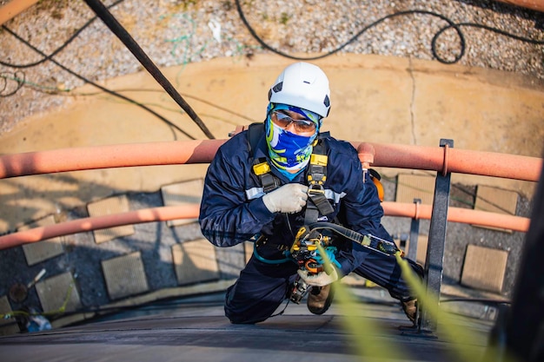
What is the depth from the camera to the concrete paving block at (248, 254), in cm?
589.8
